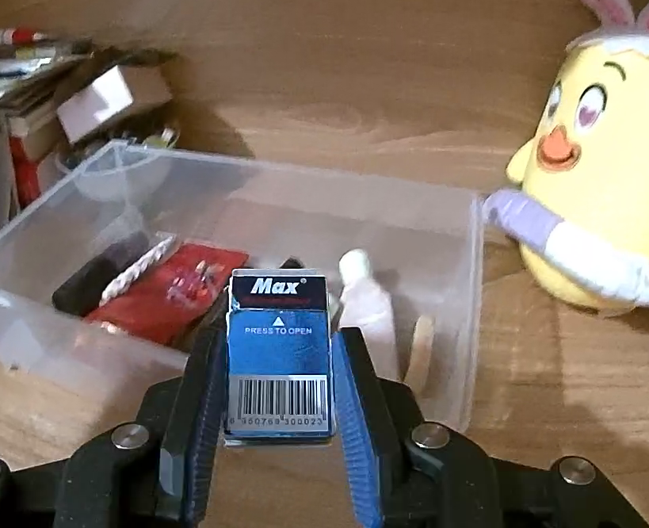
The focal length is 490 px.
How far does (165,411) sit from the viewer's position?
0.286 ft

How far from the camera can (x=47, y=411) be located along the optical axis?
238mm

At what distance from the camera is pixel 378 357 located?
0.262m

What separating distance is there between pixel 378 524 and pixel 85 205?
0.304m

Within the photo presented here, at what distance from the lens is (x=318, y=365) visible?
123mm

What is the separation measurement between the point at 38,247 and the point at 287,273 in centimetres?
21.1

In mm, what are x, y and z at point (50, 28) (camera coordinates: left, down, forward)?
(259, -222, 372)

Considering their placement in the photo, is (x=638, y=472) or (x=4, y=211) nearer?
(x=638, y=472)

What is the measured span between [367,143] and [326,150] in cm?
3.6

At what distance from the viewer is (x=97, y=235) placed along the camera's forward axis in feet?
1.061

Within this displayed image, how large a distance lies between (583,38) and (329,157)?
235 millimetres

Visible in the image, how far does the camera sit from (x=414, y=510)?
6.8cm

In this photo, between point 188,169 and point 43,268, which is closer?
point 43,268

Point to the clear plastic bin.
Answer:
(468,300)

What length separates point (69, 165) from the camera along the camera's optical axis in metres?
0.349

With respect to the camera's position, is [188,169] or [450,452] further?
[188,169]

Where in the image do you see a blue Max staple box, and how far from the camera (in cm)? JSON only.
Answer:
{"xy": [278, 356], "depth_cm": 12.4}

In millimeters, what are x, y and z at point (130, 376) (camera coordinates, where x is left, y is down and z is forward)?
(86, 52, 204)

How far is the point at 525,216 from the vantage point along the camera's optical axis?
26.0 cm
